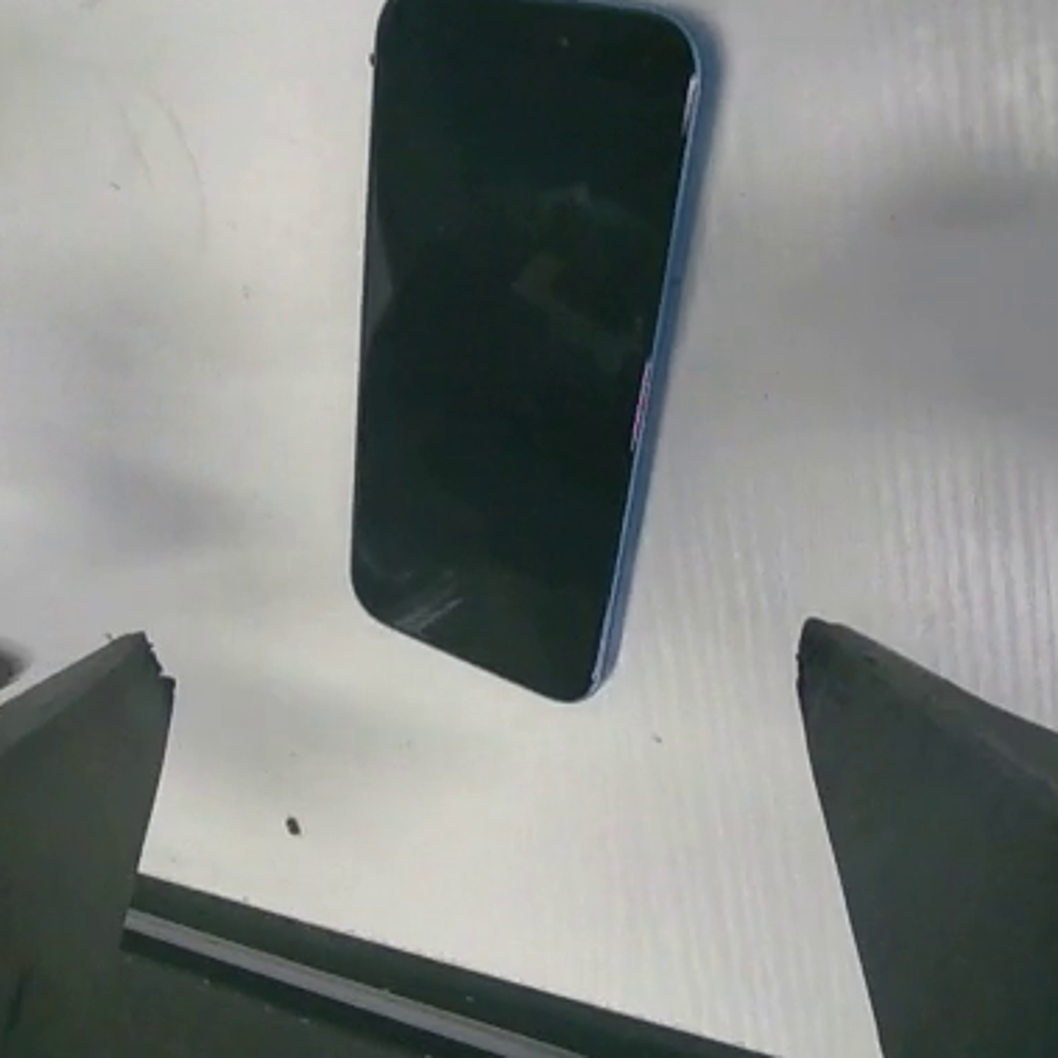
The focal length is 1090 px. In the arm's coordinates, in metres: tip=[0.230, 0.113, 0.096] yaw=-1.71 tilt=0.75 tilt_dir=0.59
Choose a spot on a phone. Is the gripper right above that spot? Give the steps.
Phone: pixel (534, 115)
Going straight down, the gripper lands at: (711, 481)
Offset right in the image ~ -0.036 m
Offset up in the image ~ 0.070 m
Image right, in the arm's axes = (cos(yaw), sin(yaw)) = (cos(-1.71), sin(-1.71)) = (-0.139, -0.990)
Image up, in the arm's axes = (-sin(yaw), cos(yaw)) = (0.990, -0.139)
Move = offset right * image right + offset up * image up = -0.036 * (-0.139, -0.990) + 0.070 * (0.990, -0.139) = (0.074, 0.026) m
New position = tip + move = (0.230, 0.113) + (0.074, 0.026) = (0.304, 0.139) m
Length of the move = sqrt(0.074**2 + 0.026**2) = 0.078 m
Lined up (within 0.02 m)? 0.078 >= 0.02, so no
